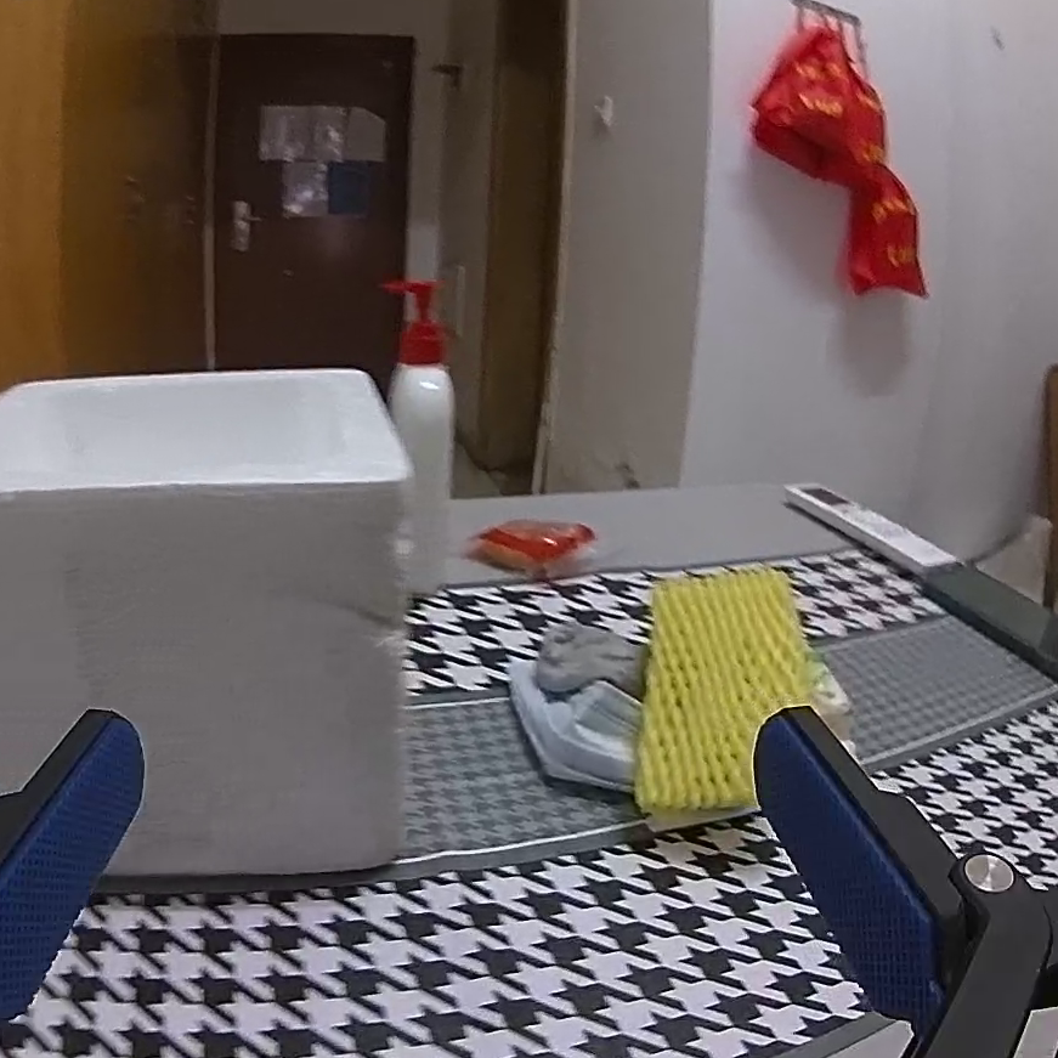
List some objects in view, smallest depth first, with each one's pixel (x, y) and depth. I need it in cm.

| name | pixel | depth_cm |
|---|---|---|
| yellow foam net | [729, 651] | 30.6 |
| gray cloth | [572, 657] | 35.7 |
| white pump bottle | [422, 391] | 44.9 |
| red snack packet | [538, 549] | 51.4 |
| white remote control | [867, 529] | 57.0 |
| red plastic bag | [883, 237] | 135.4 |
| brown door | [312, 154] | 354.4 |

